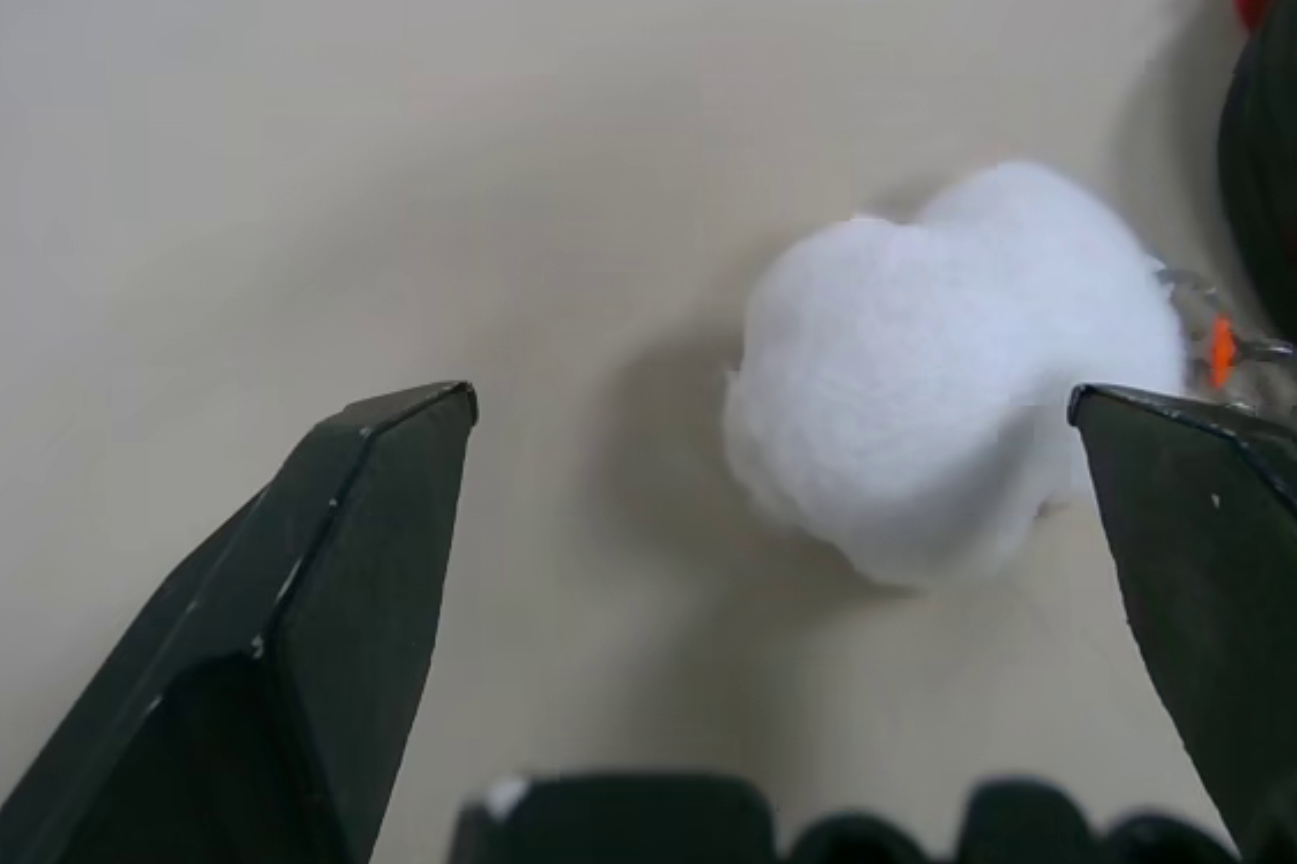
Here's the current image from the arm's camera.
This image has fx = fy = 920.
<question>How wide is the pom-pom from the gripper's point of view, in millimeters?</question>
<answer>64mm</answer>
